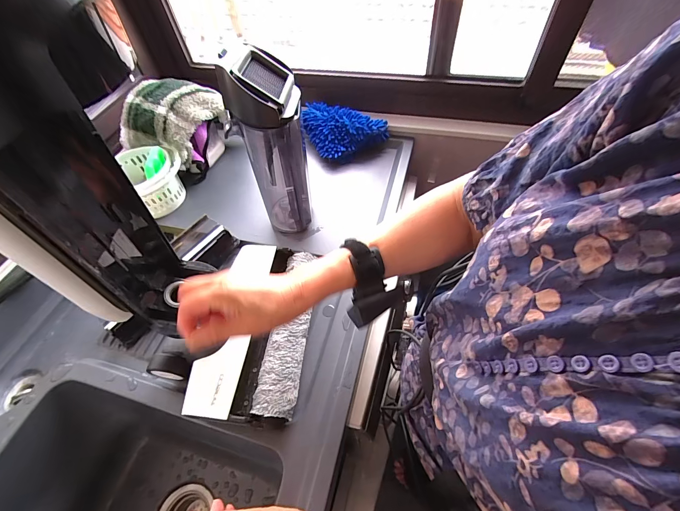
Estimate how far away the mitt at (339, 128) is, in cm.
73.7
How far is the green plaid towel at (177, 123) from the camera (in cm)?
67.8
